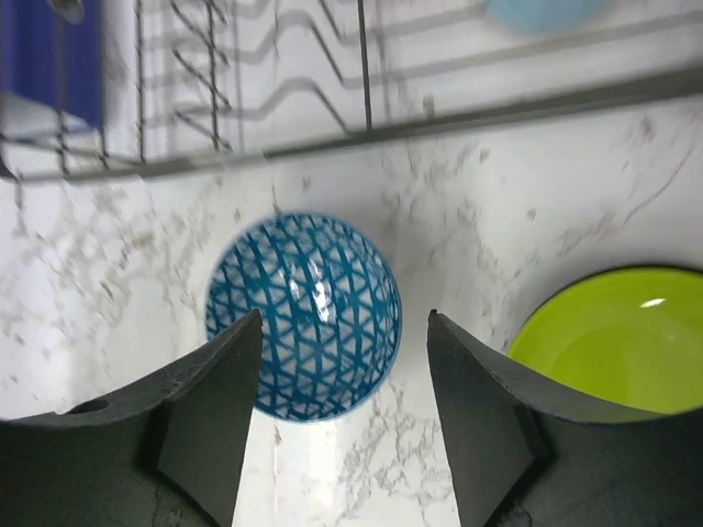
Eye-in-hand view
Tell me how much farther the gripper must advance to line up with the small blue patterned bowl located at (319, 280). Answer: 90 millimetres or so.
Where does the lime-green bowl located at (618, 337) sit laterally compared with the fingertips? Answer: It's 151 millimetres right.
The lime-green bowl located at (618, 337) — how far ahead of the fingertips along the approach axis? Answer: Something like 40 millimetres.
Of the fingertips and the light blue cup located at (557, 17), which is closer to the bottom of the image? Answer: The fingertips are nearer the bottom of the image than the light blue cup located at (557, 17).
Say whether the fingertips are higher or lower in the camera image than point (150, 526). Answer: The fingertips are higher in the camera image.
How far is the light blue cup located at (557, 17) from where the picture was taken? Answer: I'd estimate 232 millimetres.
